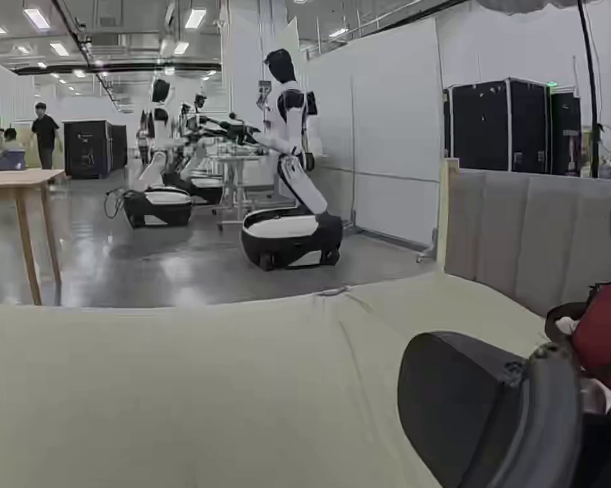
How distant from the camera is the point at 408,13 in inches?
312.53

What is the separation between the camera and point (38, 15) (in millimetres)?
4489

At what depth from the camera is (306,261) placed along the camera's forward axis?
259.4 centimetres

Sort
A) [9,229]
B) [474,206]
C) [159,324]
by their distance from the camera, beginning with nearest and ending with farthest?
[159,324] → [474,206] → [9,229]

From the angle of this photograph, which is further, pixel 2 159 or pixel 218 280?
pixel 2 159

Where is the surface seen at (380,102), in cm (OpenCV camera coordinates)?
(68.4, -114.6, 295.9)

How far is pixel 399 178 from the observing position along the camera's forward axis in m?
2.987

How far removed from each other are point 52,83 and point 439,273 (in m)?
8.313

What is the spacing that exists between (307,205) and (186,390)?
2117 millimetres

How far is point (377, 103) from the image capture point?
2.982 m

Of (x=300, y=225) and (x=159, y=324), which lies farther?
(x=300, y=225)

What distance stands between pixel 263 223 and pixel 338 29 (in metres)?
8.344

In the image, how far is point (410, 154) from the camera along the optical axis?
2.844 meters

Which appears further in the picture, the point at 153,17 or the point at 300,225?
the point at 153,17

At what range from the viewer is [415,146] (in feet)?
9.096

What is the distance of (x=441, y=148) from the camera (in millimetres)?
2596

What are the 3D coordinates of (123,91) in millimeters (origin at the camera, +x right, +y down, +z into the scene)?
(-3945, -3341, 6898)

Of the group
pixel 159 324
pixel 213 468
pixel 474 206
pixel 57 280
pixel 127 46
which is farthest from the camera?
pixel 127 46

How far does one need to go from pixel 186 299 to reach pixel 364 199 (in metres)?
1.928

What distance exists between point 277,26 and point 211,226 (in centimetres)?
380.4

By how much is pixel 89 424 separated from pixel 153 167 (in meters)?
3.355

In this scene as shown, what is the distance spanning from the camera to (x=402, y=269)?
2592 mm

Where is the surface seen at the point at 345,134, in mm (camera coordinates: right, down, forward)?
(403, -1012, 3403)
